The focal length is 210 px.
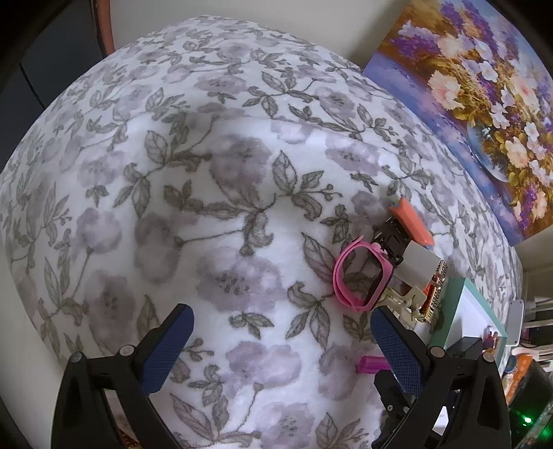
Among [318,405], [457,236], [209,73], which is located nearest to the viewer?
[318,405]

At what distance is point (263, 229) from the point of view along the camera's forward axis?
0.19 m

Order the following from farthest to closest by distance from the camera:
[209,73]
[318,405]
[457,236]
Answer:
[457,236]
[209,73]
[318,405]

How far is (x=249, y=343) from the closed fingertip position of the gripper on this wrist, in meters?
0.07

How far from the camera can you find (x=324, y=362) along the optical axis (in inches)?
6.84

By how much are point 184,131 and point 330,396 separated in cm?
31.9

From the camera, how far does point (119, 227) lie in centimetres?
16.1

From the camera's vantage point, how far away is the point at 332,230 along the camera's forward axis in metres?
0.20

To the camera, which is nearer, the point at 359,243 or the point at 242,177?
the point at 359,243

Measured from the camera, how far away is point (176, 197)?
17.9 cm

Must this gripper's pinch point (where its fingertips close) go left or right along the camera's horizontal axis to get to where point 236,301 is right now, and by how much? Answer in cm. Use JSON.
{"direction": "left", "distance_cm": 3.7}

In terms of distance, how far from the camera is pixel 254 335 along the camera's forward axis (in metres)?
0.17

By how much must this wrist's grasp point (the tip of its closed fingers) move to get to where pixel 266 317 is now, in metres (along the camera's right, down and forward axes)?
(-0.012, 0.029, 0.043)

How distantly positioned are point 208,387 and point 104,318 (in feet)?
0.38

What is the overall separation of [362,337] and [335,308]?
0.147 ft

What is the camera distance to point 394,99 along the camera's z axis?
11.81 inches

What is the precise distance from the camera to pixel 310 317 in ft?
0.59

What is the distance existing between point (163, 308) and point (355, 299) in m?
0.17

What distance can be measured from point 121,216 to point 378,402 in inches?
13.31

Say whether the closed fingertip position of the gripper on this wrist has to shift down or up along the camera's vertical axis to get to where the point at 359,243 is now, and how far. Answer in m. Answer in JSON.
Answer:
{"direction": "up", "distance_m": 0.034}

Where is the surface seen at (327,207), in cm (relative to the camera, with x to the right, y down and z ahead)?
(4.8, -3.6, 21.0)

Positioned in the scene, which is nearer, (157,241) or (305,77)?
(157,241)

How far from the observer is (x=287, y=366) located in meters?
0.17

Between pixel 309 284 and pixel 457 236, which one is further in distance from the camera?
pixel 457 236

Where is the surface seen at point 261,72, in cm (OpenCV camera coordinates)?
(-2.8, -26.0, 24.6)

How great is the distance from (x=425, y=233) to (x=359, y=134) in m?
0.15

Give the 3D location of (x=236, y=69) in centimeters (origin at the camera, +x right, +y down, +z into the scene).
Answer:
(-6.6, -26.4, 23.9)
